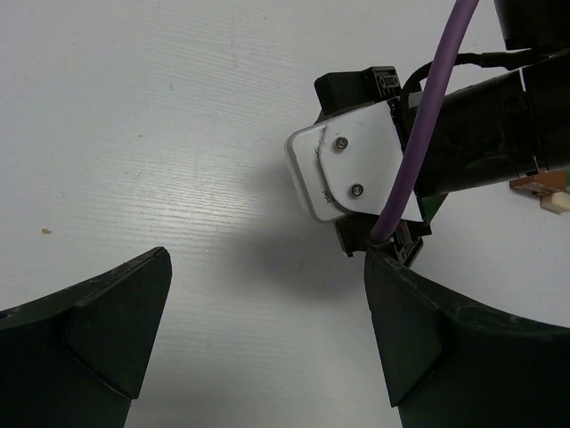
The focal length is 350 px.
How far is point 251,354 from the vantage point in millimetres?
281

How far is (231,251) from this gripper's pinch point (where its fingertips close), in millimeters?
146

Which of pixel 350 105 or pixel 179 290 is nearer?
pixel 350 105

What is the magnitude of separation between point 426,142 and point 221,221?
203mm

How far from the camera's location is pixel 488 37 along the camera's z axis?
419 mm

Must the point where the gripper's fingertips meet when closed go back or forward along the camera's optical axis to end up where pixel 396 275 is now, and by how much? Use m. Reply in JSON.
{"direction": "back", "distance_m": 0.041}

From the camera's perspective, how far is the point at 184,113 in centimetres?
30.1

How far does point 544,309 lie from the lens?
369mm

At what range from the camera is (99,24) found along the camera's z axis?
294mm

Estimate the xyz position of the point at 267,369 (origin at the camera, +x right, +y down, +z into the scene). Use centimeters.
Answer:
(-0.9, 12.3, 28.2)

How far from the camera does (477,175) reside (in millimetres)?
182

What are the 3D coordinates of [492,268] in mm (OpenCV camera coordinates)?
(222, 53, 360)

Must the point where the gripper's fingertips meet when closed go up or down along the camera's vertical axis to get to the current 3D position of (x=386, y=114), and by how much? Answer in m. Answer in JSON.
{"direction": "up", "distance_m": 0.064}

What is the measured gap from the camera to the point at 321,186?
145 millimetres

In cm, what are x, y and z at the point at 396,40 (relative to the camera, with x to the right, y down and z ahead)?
(13.0, -19.3, 37.9)

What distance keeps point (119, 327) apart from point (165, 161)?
0.683 ft

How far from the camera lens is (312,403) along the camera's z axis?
11.30 inches

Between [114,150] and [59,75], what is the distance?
75mm

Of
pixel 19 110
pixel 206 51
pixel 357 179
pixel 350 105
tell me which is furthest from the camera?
pixel 206 51

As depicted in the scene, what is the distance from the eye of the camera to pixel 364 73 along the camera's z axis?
0.22m

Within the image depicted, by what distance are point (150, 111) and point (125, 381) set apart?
0.792ft

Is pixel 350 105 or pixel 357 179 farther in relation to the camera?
pixel 350 105

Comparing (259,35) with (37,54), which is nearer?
(37,54)

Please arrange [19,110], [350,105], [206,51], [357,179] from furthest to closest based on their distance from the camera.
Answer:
[206,51] → [19,110] → [350,105] → [357,179]

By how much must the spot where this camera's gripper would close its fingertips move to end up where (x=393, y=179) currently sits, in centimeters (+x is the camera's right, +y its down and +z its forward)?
(5.5, -3.3, 0.3)

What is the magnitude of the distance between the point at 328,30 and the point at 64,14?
24.0 centimetres

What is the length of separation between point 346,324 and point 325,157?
0.21m
